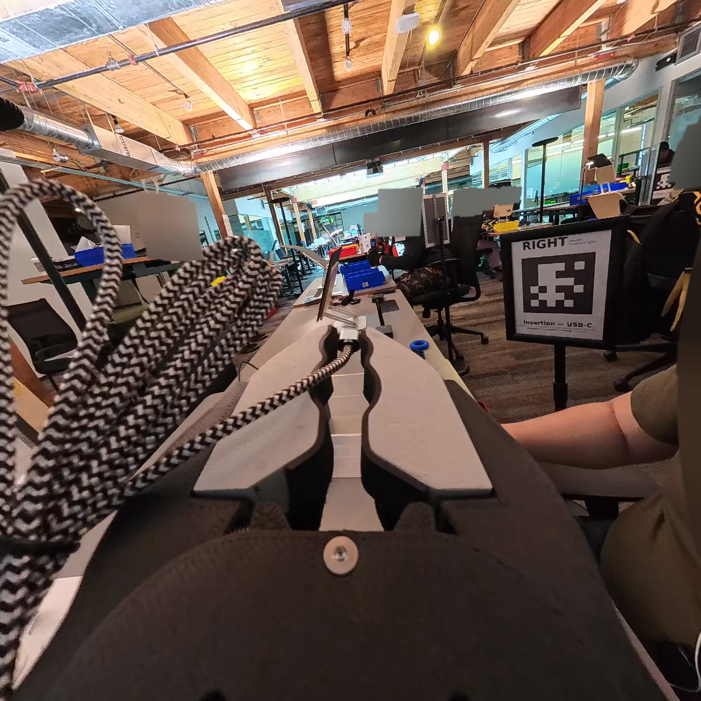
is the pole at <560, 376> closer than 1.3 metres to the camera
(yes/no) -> Yes
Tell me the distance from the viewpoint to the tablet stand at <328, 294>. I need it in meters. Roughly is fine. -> 1.3 metres
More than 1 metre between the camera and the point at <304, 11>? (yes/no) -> Yes
